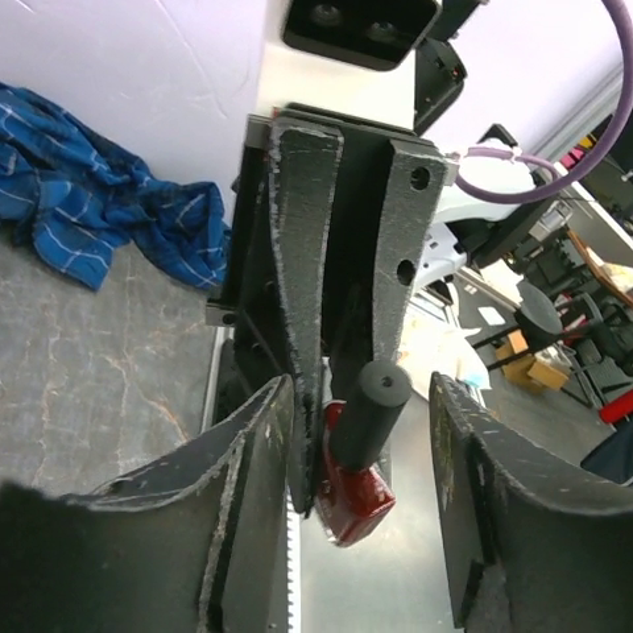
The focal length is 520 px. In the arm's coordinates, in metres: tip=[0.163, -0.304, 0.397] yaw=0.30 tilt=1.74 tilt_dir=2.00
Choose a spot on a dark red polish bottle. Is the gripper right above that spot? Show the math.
Dark red polish bottle: at (356, 491)
Spot straight below the gripper: (325, 416)
Error right in the image ≈ 0.016 m
Error up in the image ≈ -0.017 m
Image right, in the arm's axes = (cos(yaw), sin(yaw)) = (cos(0.30), sin(0.30)) = (0.955, 0.296)
Image up, in the arm's axes = (-sin(yaw), cos(yaw)) = (-0.296, 0.955)
Move = error right × image right + error up × image up = 0.016 × (0.955, 0.296) + (-0.017) × (-0.296, 0.955) = (0.020, -0.011) m
New position = tip + move = (0.163, -0.304) + (0.020, -0.011) = (0.183, -0.315) m
Length of the move = √(0.020² + (-0.011)²) = 0.023 m
Lined up (within 0.02 m)? 0.023 ≥ 0.02, so no
